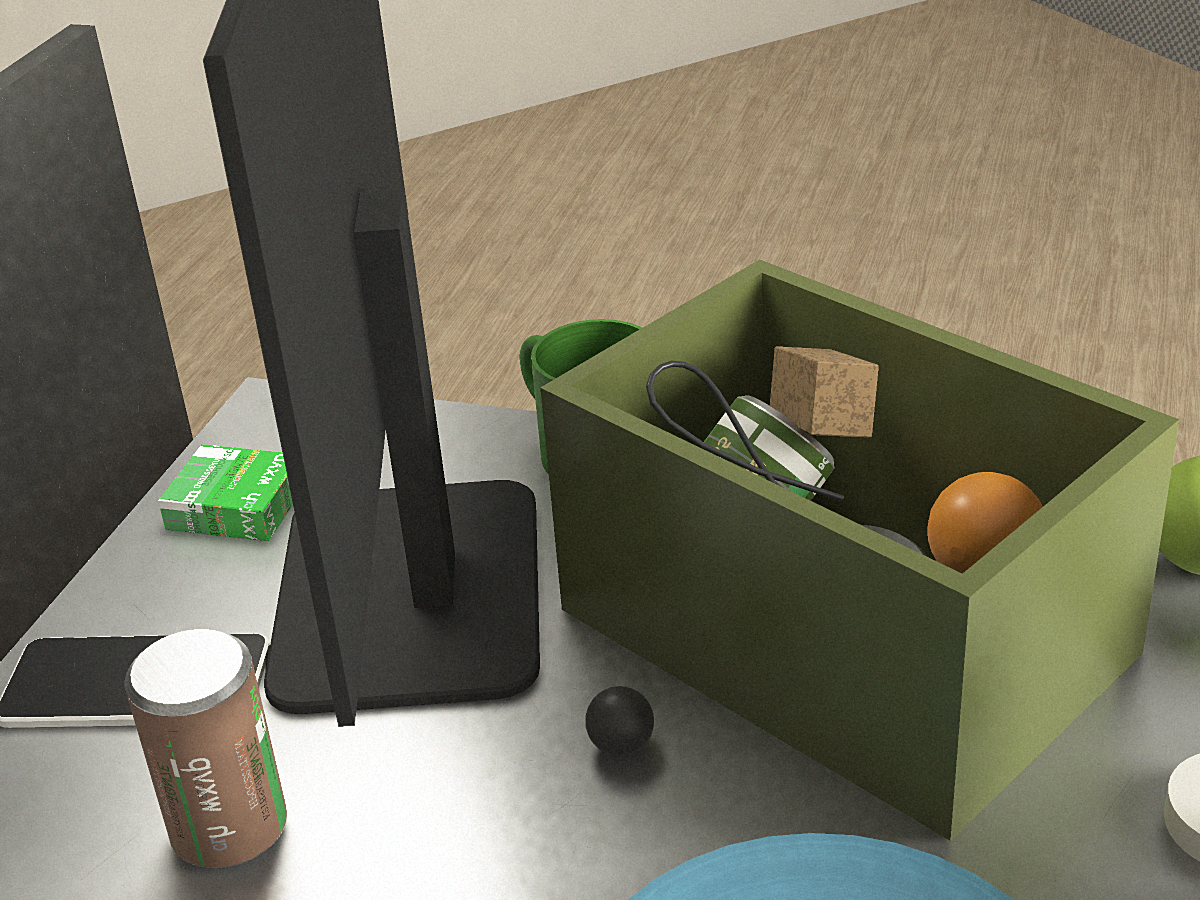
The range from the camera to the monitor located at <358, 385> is 928 mm.
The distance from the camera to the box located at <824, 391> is 993 mm.
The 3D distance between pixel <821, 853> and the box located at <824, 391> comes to 264 mm.
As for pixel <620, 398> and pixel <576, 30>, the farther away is pixel <576, 30>.
